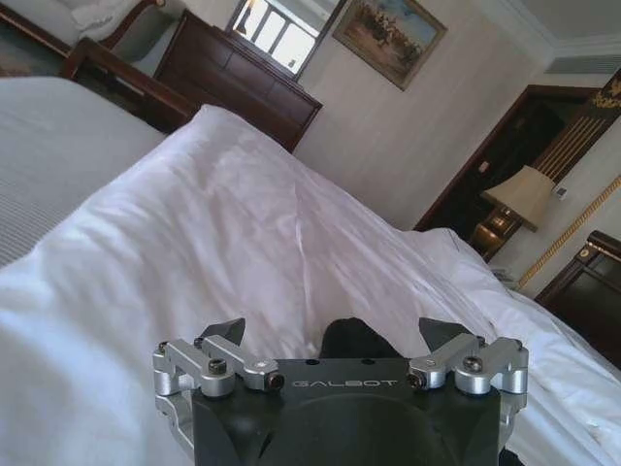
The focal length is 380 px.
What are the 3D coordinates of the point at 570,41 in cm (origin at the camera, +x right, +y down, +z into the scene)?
(217.1, -166.7, 321.2)

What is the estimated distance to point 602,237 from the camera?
2111 millimetres

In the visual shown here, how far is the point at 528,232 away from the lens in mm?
2658

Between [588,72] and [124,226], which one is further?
[588,72]

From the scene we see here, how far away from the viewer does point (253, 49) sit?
313.8 cm

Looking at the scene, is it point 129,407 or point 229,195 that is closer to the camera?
point 129,407

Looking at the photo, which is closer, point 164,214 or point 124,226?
point 124,226

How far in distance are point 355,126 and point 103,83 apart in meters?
2.111

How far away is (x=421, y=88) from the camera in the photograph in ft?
11.288

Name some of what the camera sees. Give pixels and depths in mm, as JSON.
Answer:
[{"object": "shirt", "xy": [354, 339], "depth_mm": 501}]

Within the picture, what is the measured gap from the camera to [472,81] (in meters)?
3.461

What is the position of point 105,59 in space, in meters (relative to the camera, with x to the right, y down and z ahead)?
(-0.759, -0.653, 1.384)

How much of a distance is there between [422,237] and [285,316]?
4.589 feet

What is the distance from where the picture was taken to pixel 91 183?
82.7 centimetres

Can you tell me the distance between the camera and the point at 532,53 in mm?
3416

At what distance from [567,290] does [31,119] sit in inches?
100.07

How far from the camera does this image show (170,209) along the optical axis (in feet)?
1.825

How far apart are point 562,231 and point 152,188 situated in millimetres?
2599
